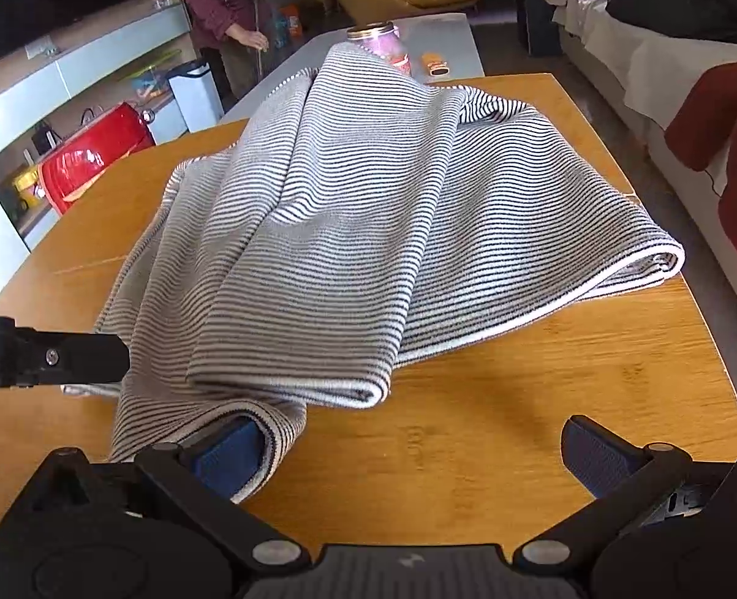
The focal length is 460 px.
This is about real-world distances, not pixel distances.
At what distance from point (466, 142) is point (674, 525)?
28.9 cm

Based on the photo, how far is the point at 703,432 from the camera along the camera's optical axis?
13.6 centimetres

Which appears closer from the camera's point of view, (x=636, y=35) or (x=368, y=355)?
(x=368, y=355)

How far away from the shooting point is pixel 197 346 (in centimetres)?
19.9

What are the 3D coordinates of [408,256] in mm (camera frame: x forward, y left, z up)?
(222, -20, 21)

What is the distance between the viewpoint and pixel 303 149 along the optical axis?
29.8 cm

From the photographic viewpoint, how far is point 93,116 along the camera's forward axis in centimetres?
198.9

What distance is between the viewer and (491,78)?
44.8 cm

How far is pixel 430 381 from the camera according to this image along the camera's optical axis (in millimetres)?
189

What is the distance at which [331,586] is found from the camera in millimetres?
48

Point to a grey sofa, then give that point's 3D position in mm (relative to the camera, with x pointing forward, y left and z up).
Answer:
[639,60], at (940, -707, 653)

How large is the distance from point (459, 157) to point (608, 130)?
139.4cm

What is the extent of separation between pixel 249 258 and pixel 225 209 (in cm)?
6.3

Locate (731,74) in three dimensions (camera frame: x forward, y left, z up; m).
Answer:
(0.554, -0.642, 0.421)

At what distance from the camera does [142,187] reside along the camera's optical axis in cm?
45.1

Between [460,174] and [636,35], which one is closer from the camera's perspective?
[460,174]

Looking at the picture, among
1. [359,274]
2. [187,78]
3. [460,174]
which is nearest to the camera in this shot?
[359,274]

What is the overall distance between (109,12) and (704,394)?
2.722 m
